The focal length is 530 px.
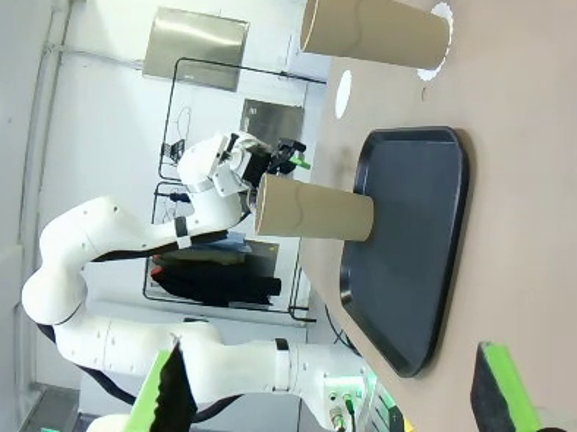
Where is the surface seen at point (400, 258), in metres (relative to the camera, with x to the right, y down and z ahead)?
(0.130, 0.050, 0.610)

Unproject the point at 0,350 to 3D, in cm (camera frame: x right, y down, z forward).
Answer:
(-235.1, 108.9, 380.7)

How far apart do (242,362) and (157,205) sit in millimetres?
3486

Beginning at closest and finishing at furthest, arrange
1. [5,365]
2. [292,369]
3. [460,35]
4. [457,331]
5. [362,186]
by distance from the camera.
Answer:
[457,331]
[460,35]
[362,186]
[292,369]
[5,365]

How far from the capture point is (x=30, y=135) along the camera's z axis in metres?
3.939

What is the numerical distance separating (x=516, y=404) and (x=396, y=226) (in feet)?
1.763

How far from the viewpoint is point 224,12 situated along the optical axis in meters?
4.250

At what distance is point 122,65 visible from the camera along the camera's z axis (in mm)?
4222

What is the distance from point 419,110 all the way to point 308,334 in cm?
394.5

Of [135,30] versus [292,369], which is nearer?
[292,369]

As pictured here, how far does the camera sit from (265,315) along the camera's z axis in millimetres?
4434

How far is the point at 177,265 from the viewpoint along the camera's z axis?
13.662ft

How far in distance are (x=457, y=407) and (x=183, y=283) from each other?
3.898 meters

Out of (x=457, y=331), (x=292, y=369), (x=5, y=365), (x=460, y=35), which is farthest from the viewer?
(x=5, y=365)

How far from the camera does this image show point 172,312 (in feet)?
14.396

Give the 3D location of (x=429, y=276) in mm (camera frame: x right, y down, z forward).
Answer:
(141, 61, 517)

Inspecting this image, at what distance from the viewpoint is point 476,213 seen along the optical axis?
17.93 inches

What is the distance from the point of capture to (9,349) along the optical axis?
4.012 m

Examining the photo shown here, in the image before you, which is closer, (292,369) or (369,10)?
(369,10)

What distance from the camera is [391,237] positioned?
64.7 cm

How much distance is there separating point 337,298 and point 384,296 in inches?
8.55

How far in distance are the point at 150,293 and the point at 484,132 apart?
13.796 feet

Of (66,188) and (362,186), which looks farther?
(66,188)
